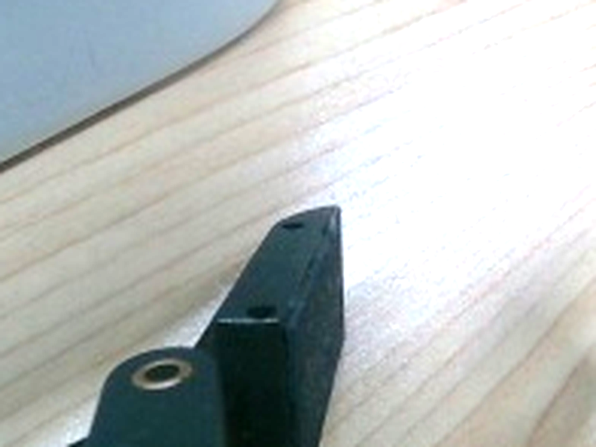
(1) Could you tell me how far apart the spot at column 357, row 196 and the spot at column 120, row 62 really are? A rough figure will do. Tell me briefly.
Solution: About 2 inches.
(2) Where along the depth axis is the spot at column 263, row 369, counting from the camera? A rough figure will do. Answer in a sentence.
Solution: I'd say 3 inches.
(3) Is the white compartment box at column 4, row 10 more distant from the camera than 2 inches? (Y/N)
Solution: Y
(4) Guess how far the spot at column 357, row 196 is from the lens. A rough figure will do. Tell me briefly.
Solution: 5 inches.
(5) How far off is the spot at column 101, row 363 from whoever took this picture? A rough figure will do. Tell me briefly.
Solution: Looks like 4 inches.
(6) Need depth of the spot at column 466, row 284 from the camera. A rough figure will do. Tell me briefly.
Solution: About 4 inches.
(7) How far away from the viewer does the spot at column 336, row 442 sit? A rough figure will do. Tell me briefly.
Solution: 4 inches.
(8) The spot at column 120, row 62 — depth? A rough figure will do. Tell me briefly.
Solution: About 5 inches.
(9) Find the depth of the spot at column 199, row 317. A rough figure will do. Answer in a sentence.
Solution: I'd say 4 inches.
